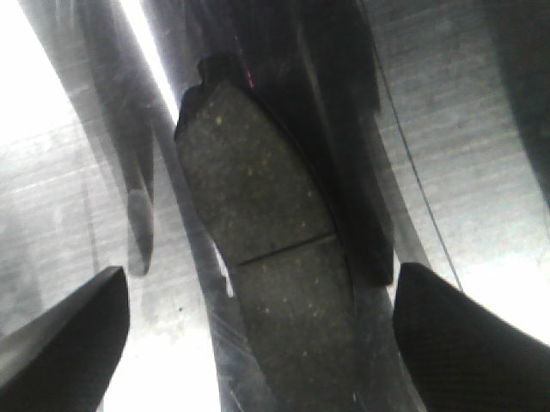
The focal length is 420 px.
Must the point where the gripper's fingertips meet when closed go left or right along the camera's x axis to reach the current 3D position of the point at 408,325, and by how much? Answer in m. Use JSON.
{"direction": "right", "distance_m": 0.038}

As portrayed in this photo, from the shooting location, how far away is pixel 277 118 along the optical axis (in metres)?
0.126

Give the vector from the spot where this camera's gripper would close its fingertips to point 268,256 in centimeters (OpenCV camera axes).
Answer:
(0.1, -1.0, 0.4)

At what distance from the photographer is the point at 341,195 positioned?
0.136 metres

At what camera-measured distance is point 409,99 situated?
0.129 m

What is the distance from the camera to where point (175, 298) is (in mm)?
144

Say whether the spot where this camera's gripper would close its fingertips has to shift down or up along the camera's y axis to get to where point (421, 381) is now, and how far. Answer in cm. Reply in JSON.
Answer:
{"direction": "down", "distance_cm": 1.8}

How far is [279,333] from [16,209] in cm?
9.4

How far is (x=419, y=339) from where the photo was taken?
0.106 meters

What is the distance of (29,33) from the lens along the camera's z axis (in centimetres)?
12.7

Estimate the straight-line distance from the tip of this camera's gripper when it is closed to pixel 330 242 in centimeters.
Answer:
2.4

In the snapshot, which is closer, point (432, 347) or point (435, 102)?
point (432, 347)

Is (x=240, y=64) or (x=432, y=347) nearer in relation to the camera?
(x=432, y=347)

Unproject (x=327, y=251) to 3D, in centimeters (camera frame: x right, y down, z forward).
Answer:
(1.8, 1.9, 12.4)

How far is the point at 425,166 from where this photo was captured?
0.437 feet

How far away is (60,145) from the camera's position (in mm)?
134

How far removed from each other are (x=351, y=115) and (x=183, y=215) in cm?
6.2

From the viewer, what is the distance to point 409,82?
0.128 meters

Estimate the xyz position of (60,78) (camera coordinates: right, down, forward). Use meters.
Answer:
(-0.062, -0.033, 0.129)

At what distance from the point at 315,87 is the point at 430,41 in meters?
0.036

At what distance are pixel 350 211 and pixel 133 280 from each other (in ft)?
0.249

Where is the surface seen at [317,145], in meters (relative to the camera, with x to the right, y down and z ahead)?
(0.016, -0.013, 0.132)

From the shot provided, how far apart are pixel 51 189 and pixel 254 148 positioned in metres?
0.069
